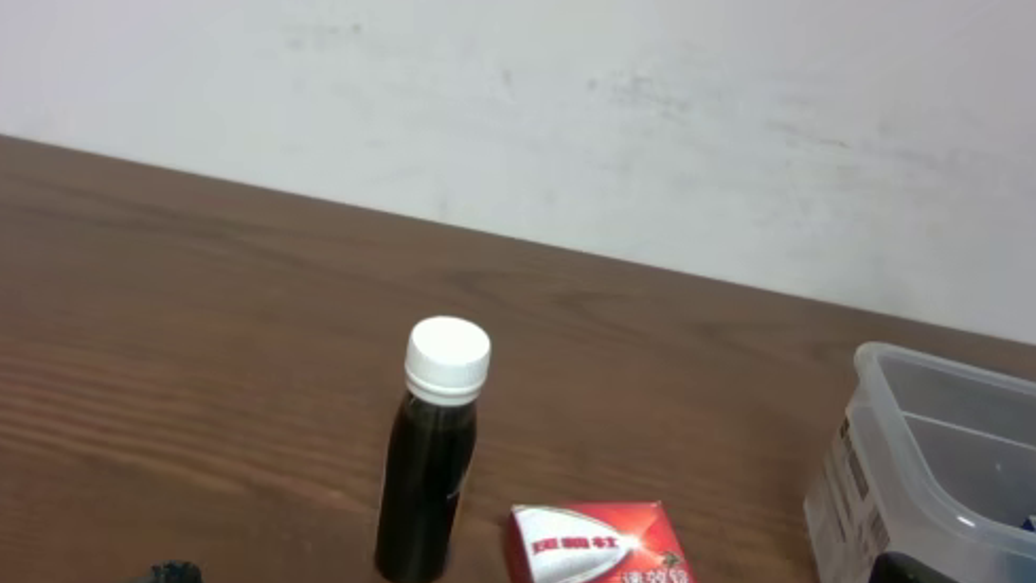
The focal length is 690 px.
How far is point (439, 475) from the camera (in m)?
0.259
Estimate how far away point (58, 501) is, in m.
0.289
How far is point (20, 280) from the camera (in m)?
0.410
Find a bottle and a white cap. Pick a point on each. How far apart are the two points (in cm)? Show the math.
Bottle: pixel (433, 442), depth ≈ 25.0 cm
White cap: pixel (452, 344), depth ≈ 23.9 cm
Difference across the image ≈ 3.6 cm
Depth difference = 25.0 - 23.9 = 1.1 cm
Straight-line distance = √(difference across the image² + depth difference²) = √(3.6² + 1.1²) = 3.8 cm
